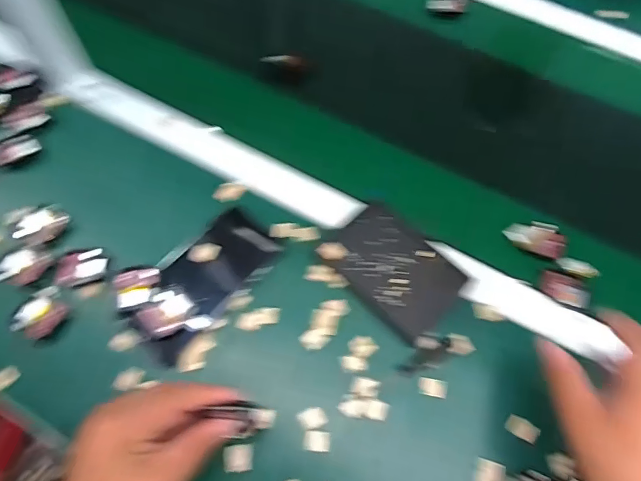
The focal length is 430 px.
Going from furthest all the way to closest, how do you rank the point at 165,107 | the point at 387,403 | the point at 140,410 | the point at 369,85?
the point at 369,85 > the point at 165,107 > the point at 387,403 > the point at 140,410

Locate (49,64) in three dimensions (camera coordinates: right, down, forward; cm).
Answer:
(-32.1, -20.9, 51.2)

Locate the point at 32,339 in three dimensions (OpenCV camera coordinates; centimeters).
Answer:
(-27.4, 9.4, 41.1)

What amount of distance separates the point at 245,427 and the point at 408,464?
0.159 m

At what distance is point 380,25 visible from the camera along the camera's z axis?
30.17 inches

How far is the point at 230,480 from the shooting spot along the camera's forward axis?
36.5 cm

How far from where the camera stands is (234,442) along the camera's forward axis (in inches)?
14.88

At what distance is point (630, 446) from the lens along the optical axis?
0.966ft

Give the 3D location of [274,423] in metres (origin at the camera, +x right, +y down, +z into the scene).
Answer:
(-0.041, 0.165, 0.390)

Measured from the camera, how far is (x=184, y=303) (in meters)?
0.409

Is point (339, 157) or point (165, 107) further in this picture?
point (339, 157)

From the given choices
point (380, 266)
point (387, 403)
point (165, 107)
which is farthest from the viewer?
point (165, 107)

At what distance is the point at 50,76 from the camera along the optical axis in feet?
1.722

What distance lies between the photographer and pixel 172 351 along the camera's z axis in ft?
1.316

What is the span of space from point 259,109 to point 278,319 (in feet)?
1.414

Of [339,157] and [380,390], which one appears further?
[339,157]

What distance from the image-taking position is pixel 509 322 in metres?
0.426

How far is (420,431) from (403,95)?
63.2 centimetres

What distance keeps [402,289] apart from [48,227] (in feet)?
1.200

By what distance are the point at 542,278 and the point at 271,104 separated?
50.7cm

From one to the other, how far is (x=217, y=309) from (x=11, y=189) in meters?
0.290

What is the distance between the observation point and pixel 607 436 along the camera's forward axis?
12.02 inches
